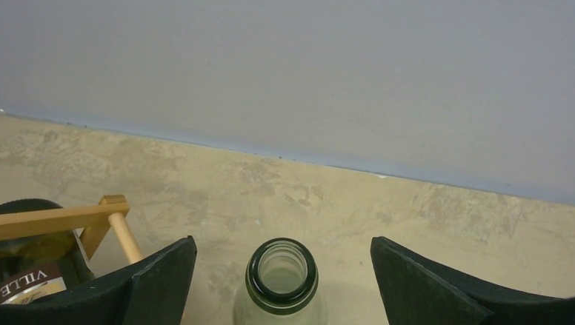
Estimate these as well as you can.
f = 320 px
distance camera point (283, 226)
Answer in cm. 45.6cm
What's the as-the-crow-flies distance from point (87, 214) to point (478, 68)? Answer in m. 0.399m
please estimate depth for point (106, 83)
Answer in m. 0.458m
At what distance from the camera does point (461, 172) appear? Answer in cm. 48.1cm
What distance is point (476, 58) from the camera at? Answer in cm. 32.2cm
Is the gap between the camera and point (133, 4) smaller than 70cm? Yes
